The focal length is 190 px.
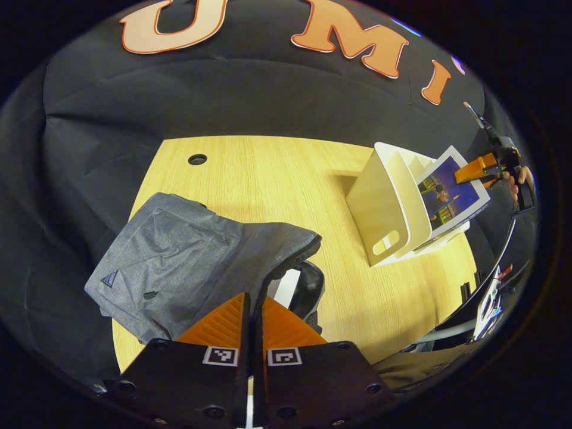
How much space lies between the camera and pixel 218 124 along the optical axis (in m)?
0.542

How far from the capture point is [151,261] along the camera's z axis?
0.272 metres

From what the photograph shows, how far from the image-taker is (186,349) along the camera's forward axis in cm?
5.6

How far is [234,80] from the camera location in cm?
40.8

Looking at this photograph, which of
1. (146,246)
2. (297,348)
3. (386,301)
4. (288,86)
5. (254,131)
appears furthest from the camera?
(254,131)

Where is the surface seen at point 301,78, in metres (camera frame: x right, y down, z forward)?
(0.073, -0.457, 0.434)

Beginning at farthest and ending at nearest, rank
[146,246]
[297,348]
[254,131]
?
1. [254,131]
2. [146,246]
3. [297,348]

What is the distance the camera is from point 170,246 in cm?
30.3

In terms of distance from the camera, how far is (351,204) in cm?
50.4

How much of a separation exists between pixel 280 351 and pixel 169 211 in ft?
1.235

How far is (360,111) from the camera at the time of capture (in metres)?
0.553

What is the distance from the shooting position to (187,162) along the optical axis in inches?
19.79

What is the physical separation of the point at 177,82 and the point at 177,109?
110mm

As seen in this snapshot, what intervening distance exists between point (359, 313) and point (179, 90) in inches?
31.97

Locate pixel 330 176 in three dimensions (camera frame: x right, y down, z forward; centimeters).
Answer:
(14.3, -13.6, 58.0)

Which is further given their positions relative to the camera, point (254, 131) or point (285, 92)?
point (254, 131)

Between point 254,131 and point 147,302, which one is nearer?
point 147,302

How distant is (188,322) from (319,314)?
0.245 meters

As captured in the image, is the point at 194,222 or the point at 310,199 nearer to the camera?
the point at 194,222

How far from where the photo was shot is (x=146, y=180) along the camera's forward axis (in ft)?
1.424

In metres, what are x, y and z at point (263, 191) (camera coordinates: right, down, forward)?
(-0.057, -0.067, 0.486)

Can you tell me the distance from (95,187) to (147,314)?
2.035ft

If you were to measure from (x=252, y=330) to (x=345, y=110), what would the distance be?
0.706 metres
